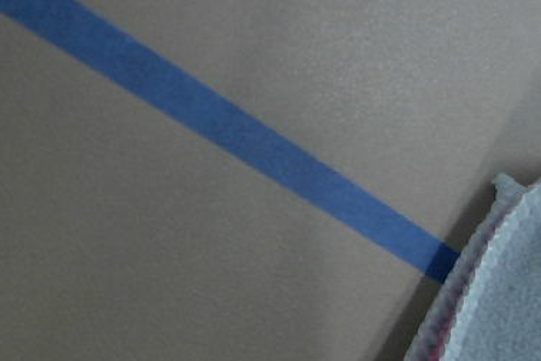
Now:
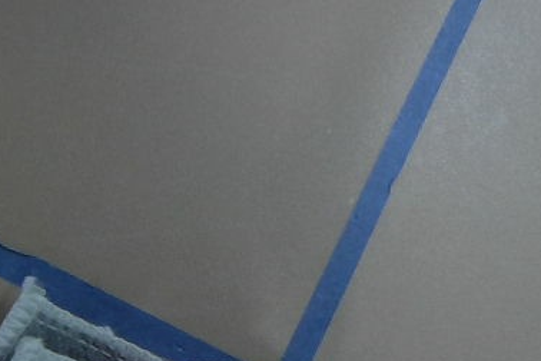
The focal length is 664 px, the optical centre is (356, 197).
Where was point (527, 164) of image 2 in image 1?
out of view
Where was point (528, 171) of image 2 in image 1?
out of view
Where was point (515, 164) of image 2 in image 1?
out of view
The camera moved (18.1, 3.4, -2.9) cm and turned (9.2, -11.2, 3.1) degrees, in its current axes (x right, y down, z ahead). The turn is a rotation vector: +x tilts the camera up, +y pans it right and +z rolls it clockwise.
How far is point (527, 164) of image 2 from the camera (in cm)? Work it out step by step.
Same point in image 1: out of view, so can't triangulate
Depth ≈ 26.8 cm
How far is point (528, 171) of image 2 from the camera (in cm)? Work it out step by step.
Same point in image 1: out of view, so can't triangulate
Depth ≈ 26.7 cm
